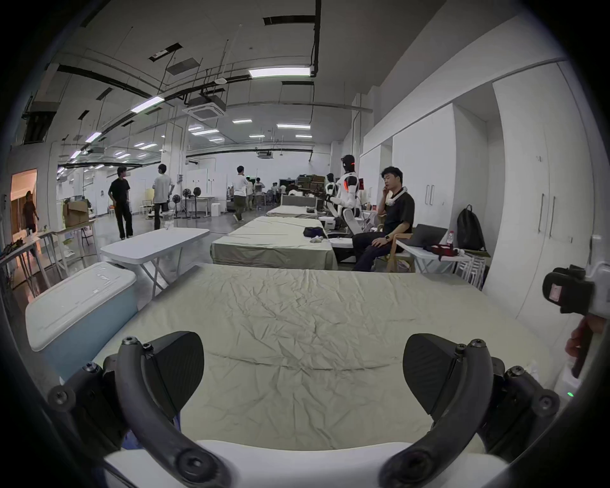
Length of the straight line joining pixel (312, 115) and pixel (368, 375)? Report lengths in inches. Roughly 320.5 inches in a straight line.
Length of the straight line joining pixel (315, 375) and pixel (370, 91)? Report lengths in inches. Roughly 307.3 inches in a straight line.
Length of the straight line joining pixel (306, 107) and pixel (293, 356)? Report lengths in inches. Roughly 300.2 inches in a straight line.
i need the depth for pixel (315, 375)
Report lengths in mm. 435 millimetres.
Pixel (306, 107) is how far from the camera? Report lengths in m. Estimated at 5.635 metres.
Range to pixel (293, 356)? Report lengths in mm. Pixel (293, 356) sits about 501 millimetres away.
